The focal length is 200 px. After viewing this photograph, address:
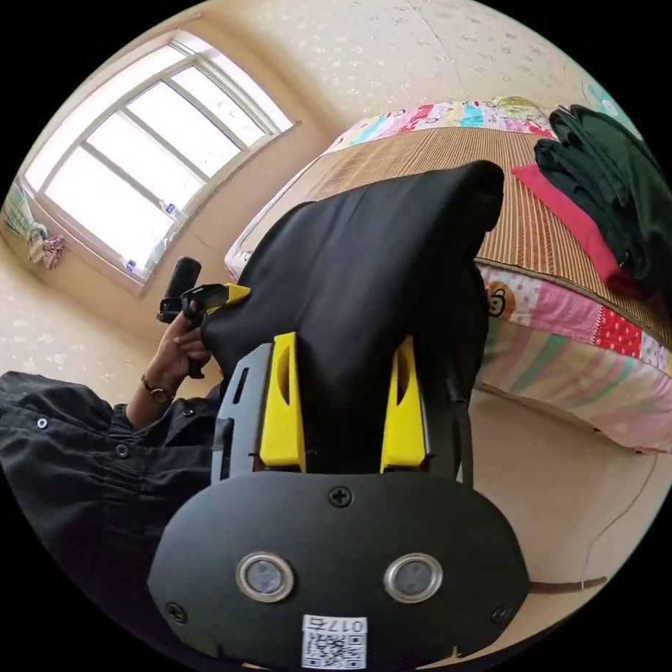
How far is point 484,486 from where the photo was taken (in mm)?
467

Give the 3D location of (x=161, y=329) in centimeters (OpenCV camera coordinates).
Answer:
(-126.0, -5.4, 115.2)

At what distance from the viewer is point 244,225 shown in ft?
4.256

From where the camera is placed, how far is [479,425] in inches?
23.02

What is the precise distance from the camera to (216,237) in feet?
3.950

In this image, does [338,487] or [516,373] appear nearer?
[338,487]

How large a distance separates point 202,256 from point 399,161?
1328mm

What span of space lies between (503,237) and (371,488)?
0.394 meters

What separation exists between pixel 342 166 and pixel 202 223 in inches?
40.20

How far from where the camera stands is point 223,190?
1108 millimetres

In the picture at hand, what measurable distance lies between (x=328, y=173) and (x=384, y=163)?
1.059 ft

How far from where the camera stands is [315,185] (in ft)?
2.474

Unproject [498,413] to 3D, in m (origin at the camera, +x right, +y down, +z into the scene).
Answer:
(0.581, 0.273, 0.557)

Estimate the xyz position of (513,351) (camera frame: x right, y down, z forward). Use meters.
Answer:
(0.310, 0.026, 0.274)

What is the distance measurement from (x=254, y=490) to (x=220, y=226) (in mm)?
1624

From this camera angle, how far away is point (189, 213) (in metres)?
1.045

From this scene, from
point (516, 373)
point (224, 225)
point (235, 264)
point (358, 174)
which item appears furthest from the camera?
point (224, 225)

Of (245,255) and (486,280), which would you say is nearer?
(486,280)

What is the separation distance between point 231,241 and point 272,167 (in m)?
0.702

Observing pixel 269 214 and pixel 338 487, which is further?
pixel 269 214

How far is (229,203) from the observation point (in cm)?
117.2

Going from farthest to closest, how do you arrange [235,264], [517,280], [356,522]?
[235,264] > [517,280] > [356,522]

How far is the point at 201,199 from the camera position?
106.1cm
